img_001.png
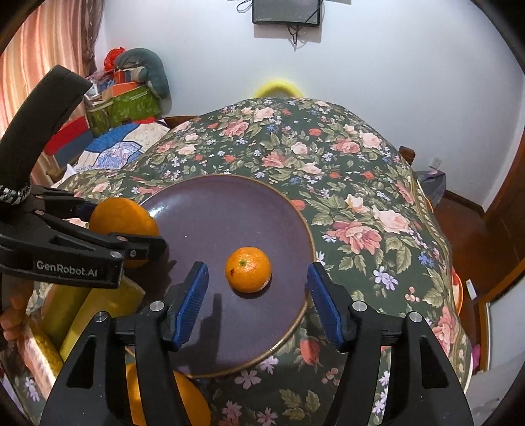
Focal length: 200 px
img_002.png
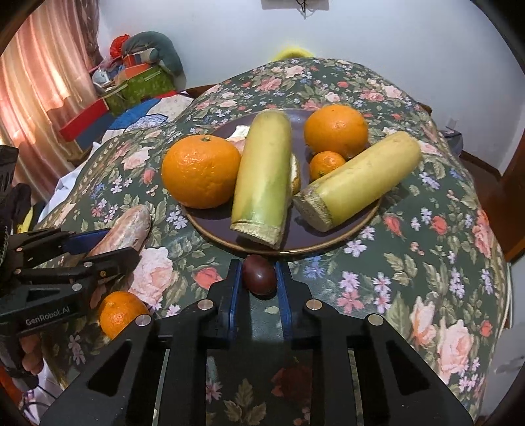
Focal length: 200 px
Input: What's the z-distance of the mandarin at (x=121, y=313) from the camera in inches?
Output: Depth: 3.6 inches.
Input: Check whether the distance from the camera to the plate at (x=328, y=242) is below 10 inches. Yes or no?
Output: yes
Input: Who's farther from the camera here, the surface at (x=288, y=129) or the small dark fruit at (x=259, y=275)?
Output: The surface at (x=288, y=129) is farther.
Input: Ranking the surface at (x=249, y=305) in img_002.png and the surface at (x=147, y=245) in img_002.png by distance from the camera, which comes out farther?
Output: The surface at (x=147, y=245) in img_002.png is further.
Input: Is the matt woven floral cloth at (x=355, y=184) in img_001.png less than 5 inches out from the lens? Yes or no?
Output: no
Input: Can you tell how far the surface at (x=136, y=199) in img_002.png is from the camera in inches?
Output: About 7.6 inches from the camera.
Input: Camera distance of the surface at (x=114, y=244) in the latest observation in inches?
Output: Close to 5.3 inches.
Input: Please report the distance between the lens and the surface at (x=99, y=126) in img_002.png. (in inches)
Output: 28.8 inches from the camera.
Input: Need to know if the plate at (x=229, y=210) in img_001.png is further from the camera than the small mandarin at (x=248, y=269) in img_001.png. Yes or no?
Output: yes
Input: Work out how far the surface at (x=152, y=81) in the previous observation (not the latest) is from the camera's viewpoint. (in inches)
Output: About 43.9 inches from the camera.
